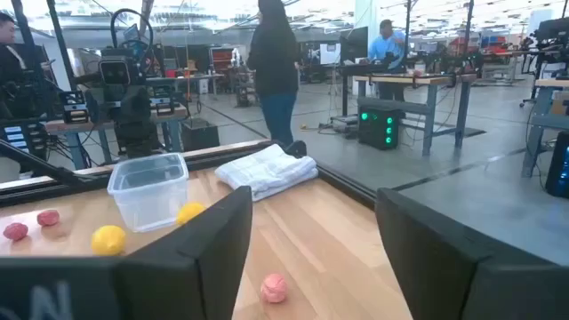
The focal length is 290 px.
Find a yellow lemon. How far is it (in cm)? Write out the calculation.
Pixel: (108, 240)
Edges: (92, 240), (124, 240)
Size in pixels = 124 - 92 = 32 px
Real size ≈ 4.3 cm
Depth = focal length × real size / size in pixels = 290 × 4.3 / 32 = 39.0 cm
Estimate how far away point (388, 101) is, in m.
3.46
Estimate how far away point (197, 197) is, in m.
0.59
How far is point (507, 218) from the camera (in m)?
1.95
